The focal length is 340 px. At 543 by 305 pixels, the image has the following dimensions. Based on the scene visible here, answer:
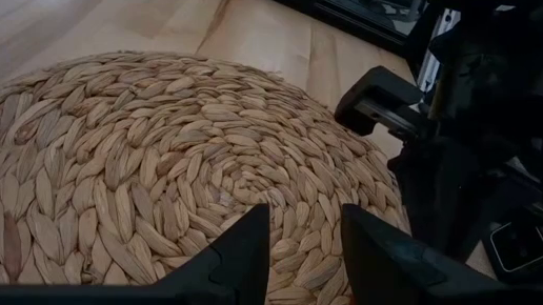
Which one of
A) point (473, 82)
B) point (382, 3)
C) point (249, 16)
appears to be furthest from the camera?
point (382, 3)

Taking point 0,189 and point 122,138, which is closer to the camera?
point 0,189

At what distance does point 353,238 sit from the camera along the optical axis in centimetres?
9.0

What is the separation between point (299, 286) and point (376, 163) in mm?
172

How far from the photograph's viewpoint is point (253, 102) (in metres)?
0.342

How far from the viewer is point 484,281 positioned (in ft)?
0.195

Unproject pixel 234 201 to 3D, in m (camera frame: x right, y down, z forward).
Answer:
(-0.027, 0.036, 0.252)

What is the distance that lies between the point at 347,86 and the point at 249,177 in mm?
254

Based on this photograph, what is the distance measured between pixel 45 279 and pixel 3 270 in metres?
0.019

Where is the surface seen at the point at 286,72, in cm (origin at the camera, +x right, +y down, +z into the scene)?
(2.0, -10.1, 43.4)

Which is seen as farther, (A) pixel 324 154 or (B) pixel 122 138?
(A) pixel 324 154

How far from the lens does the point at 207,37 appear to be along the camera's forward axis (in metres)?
0.423

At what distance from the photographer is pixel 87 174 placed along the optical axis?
0.222m

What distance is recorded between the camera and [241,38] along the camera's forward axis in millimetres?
454

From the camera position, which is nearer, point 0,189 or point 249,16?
point 0,189

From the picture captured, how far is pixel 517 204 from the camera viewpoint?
0.221m

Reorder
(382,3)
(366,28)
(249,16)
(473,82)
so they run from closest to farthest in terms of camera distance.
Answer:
(473,82) < (249,16) < (366,28) < (382,3)

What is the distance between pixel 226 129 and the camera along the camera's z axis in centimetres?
30.2

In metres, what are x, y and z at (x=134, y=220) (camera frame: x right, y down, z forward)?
(-0.085, 0.042, 0.212)

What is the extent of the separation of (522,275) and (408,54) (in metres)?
0.444

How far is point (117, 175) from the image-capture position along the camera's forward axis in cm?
23.0

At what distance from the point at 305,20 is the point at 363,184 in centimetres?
37.1

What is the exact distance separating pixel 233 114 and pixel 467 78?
0.633 ft
